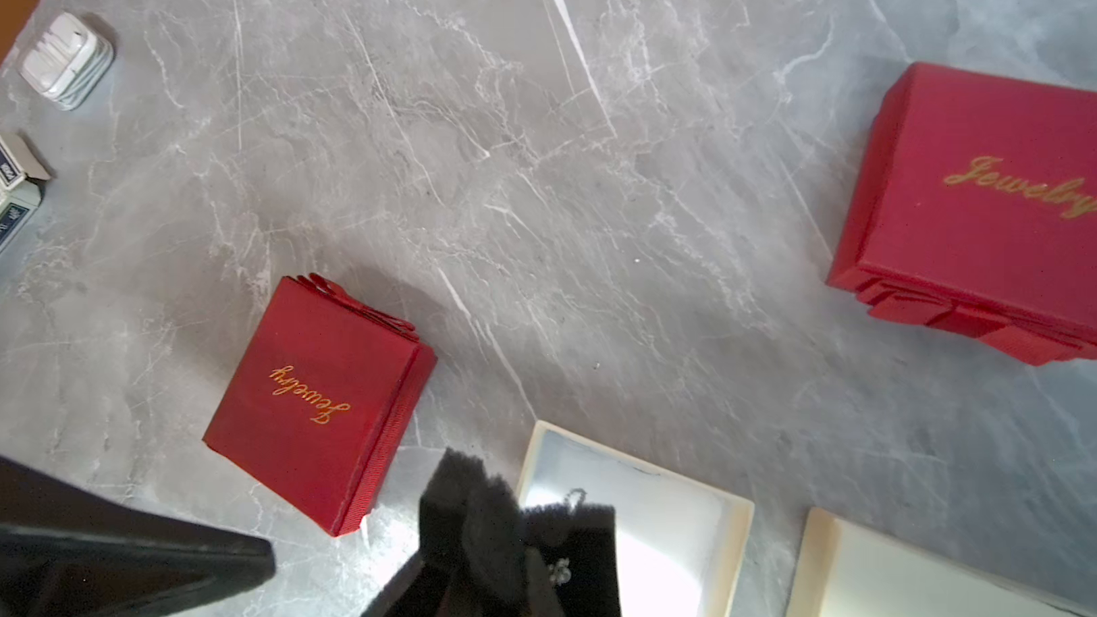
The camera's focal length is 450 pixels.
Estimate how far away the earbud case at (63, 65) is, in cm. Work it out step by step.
Physical size ≈ 6.1 cm
Endpoints: (40, 95), (94, 27)
Size in the image = √((94 - 40)² + (95 - 27)²) = 87 px
Depth = focal length · physical size / size in the image = 450 · 6.1 / 87 = 31.6 cm
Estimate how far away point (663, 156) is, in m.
0.23
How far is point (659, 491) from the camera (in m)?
0.20
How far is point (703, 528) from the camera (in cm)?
19.6
